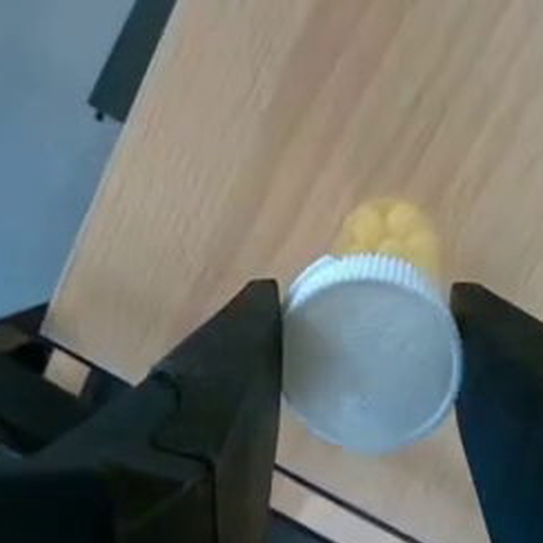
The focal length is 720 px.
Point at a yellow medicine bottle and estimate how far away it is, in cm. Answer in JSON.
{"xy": [388, 232], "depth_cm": 16.3}
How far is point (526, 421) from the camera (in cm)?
7.6
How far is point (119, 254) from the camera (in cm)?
18.1
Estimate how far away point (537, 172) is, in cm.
16.1
